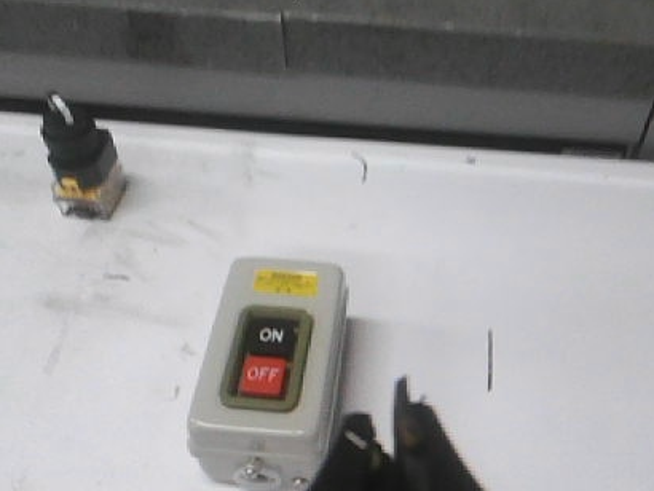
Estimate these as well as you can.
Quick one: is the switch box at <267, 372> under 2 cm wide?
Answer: no
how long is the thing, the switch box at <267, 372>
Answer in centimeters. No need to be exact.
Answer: 10 cm
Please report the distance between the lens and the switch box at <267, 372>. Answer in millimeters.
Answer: 332 mm
